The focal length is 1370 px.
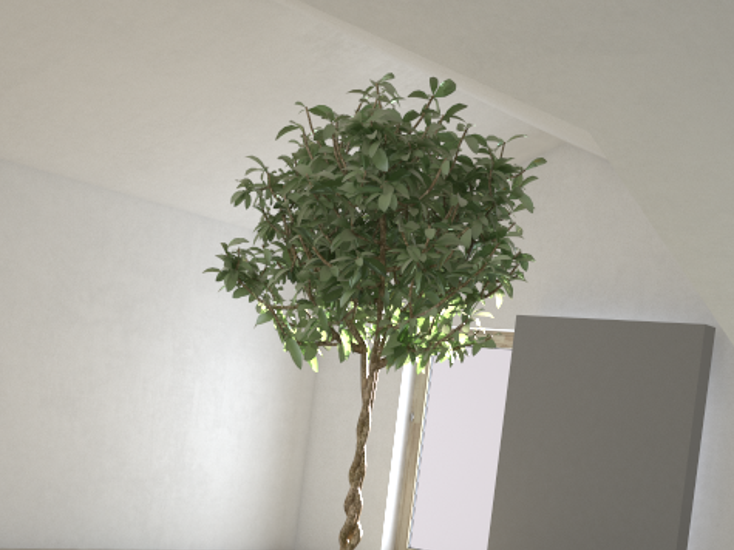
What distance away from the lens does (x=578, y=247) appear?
11136 mm

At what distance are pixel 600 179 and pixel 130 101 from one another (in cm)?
386

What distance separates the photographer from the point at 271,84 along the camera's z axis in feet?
31.4

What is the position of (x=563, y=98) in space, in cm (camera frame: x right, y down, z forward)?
(94, -83, 678)

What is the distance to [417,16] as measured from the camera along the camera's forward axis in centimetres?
661

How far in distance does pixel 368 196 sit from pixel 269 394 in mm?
9148

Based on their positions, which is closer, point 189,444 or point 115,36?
point 115,36

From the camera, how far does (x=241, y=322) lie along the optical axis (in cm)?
1181

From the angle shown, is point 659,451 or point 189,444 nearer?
point 659,451

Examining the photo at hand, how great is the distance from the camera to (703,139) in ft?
21.9

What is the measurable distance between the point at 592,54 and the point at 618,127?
55 centimetres

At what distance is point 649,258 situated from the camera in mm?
10733

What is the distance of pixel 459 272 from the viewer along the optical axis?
124 inches

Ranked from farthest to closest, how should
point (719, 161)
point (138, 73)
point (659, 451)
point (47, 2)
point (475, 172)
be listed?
point (659, 451), point (138, 73), point (47, 2), point (719, 161), point (475, 172)

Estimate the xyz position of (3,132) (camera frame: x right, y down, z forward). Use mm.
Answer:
(-2463, -954, 9499)

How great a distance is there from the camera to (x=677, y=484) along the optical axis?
9.91 meters

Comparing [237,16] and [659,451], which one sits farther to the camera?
[659,451]

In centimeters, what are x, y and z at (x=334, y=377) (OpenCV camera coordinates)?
(-30, 93, 1245)

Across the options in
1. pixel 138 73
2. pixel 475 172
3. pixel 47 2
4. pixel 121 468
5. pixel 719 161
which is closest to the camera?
pixel 475 172

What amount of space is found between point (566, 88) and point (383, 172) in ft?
12.2

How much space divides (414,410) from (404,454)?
41cm

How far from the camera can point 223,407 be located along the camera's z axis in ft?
38.2

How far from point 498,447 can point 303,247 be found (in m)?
8.54
